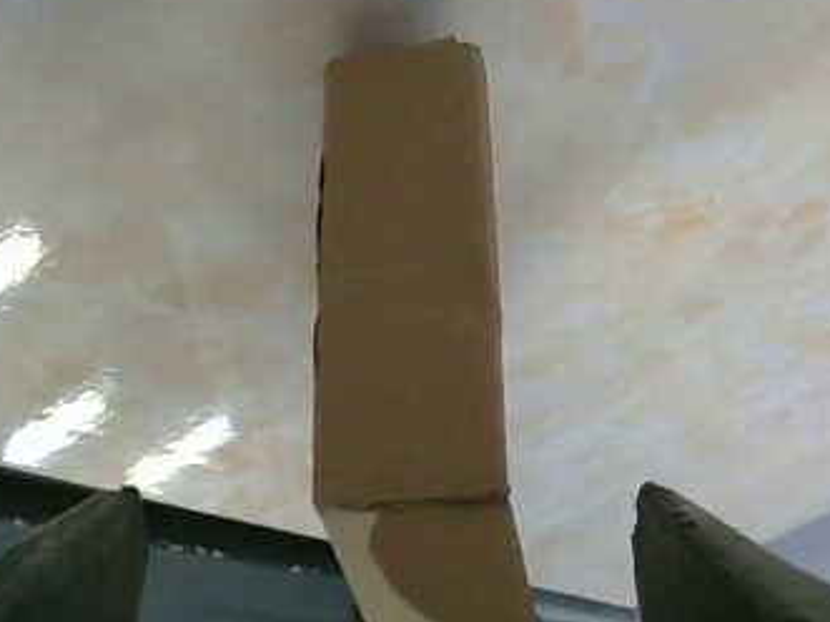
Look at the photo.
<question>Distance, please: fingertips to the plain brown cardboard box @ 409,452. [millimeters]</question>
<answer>23mm.</answer>
